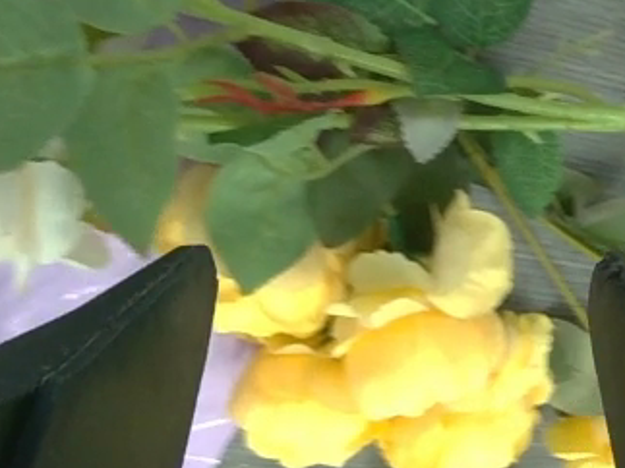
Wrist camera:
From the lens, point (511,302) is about eleven inches away.
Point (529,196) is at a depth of nine inches.
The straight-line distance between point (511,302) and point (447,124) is four inches.
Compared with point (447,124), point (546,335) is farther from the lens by two inches.
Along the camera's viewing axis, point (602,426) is eleven inches out.
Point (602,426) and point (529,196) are four inches apart.
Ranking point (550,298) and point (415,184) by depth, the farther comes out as point (550,298).
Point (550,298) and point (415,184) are four inches apart.
